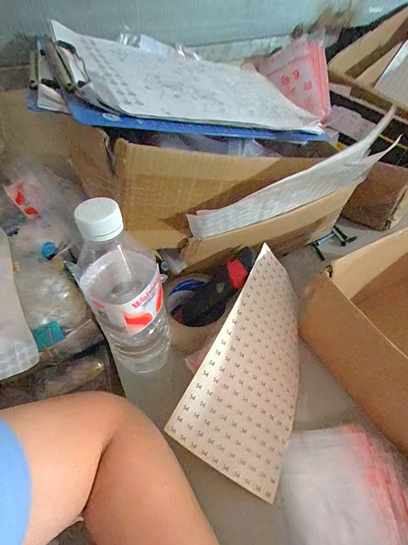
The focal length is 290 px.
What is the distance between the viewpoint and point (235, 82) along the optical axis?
1.357 feet

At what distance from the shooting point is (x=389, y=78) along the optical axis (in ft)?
1.874

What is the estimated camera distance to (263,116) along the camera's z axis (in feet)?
1.172

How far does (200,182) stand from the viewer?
0.292 meters

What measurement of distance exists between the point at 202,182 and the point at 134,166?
2.75 inches

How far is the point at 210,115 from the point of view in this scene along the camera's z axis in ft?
1.003

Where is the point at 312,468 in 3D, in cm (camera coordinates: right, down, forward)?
(10.6, 19.1, 28.5)

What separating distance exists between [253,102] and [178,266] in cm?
23.2

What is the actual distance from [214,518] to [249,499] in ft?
0.116

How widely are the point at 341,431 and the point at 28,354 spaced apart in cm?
37.8

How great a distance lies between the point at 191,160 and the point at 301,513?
1.112 ft

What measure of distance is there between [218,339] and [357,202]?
0.349m

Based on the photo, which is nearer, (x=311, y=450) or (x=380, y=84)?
(x=311, y=450)

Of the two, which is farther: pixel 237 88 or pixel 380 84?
pixel 380 84

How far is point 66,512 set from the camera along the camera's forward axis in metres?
0.213

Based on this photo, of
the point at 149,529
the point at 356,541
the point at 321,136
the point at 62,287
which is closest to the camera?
the point at 149,529

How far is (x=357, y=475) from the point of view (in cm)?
27.7

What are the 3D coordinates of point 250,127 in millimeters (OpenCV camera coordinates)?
(52, -162, 325)

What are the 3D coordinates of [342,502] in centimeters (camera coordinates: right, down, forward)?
(12.6, 21.0, 26.6)

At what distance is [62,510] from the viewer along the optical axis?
0.210m

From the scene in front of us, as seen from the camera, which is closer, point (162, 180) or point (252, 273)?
point (162, 180)

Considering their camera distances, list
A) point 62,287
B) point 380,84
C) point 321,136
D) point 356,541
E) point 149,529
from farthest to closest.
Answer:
1. point 380,84
2. point 62,287
3. point 321,136
4. point 356,541
5. point 149,529

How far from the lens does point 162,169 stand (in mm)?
269
